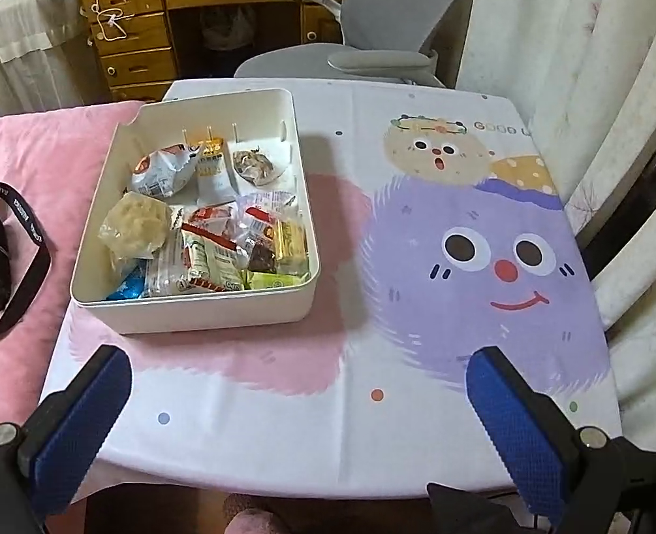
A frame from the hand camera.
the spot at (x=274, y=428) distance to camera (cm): 36
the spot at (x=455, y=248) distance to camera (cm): 48
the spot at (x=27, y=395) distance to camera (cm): 47
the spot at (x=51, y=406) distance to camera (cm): 7
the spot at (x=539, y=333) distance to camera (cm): 42
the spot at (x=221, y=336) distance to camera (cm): 41
